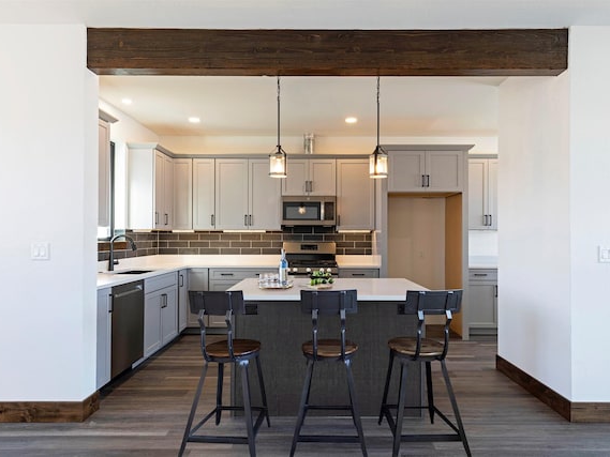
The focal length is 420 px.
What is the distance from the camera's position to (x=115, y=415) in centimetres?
292

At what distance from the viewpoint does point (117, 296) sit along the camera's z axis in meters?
3.42

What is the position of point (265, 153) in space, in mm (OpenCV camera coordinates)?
(-555, -1053, 5841)

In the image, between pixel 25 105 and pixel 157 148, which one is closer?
pixel 25 105

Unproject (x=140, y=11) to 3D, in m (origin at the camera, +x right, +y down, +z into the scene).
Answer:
(-1.03, -1.37, 2.63)

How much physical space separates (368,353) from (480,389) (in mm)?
1231

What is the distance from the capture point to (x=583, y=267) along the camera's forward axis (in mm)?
2793

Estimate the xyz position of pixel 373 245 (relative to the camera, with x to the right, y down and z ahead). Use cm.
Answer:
(94, 23, 569)

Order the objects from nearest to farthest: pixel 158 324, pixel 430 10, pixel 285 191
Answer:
1. pixel 430 10
2. pixel 158 324
3. pixel 285 191

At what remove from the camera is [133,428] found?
8.95 feet

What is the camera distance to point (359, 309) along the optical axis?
288cm

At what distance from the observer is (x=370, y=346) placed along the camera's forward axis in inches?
113

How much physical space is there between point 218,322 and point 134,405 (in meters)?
2.19

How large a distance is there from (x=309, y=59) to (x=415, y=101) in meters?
1.92

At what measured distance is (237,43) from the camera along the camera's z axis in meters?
2.84

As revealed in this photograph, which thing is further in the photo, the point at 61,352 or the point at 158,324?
the point at 158,324

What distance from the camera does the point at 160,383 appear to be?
3565 millimetres

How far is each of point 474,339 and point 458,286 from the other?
2.17 feet

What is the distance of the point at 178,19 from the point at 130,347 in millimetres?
2697

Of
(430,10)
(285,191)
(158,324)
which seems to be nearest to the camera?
(430,10)

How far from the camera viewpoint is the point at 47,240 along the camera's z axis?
9.25ft

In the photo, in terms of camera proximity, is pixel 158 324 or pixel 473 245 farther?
pixel 473 245

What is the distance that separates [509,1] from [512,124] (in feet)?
4.43
